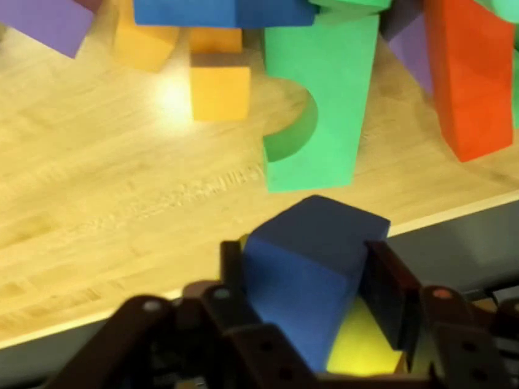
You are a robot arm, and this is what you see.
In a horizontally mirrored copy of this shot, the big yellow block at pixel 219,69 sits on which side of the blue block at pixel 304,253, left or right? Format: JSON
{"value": "right"}
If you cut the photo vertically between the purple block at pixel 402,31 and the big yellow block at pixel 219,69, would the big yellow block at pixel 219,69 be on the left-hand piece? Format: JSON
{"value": "yes"}
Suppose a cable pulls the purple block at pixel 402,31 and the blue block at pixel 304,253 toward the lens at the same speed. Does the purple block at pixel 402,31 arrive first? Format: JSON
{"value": "no"}
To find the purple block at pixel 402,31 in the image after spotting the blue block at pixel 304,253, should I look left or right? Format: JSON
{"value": "right"}
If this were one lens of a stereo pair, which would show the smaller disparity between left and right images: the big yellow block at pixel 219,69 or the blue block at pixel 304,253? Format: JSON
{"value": "the big yellow block"}
